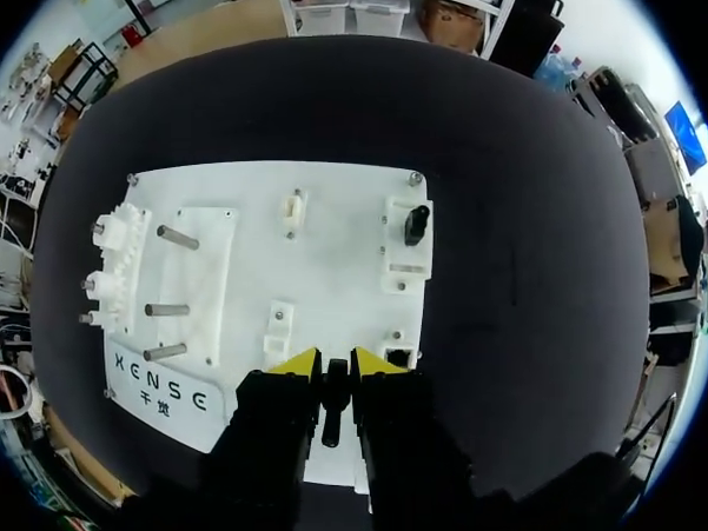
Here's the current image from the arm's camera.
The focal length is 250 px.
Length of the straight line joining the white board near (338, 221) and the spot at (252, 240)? approx. 6.3cm
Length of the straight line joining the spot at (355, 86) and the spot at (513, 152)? approx. 17.1cm
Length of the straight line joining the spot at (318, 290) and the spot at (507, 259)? approx. 15.1cm
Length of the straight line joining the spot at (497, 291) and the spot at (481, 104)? approx. 19.8cm
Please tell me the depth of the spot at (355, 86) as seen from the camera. approx. 20.1cm
